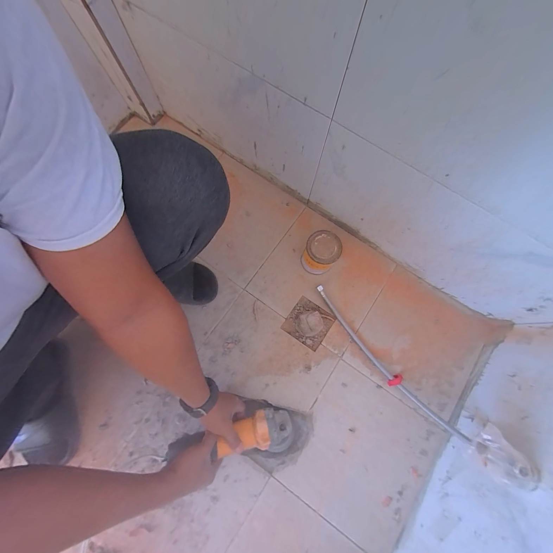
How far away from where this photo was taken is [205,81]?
53.1 cm

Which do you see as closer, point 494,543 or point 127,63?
point 494,543

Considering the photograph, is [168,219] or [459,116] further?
[459,116]

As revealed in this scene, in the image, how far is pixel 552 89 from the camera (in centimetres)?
24.2

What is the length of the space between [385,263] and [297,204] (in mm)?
290

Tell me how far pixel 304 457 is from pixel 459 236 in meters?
0.566

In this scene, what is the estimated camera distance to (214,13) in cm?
40.1

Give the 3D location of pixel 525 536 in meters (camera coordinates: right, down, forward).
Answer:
(0.360, 0.377, 0.343)

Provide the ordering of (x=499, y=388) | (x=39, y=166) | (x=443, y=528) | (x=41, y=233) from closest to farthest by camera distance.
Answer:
1. (x=39, y=166)
2. (x=41, y=233)
3. (x=443, y=528)
4. (x=499, y=388)

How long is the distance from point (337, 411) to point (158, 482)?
37.9 cm

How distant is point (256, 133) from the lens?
560mm

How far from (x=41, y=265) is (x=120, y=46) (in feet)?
2.412

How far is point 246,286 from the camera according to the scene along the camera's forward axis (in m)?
0.626

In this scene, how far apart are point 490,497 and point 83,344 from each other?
86.2 centimetres

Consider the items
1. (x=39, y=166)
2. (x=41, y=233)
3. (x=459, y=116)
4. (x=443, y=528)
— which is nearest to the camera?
(x=39, y=166)

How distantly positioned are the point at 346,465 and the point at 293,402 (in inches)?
6.88

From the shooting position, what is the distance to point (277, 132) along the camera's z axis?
0.516m

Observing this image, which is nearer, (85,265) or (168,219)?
(85,265)

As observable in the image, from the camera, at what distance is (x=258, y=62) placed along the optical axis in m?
0.410

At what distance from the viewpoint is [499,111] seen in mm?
278

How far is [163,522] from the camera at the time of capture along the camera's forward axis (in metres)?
0.495

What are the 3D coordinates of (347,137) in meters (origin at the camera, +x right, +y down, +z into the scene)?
(0.126, -0.247, 0.419)

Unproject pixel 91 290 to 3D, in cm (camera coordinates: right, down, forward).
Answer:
(-17.9, 1.4, 22.9)
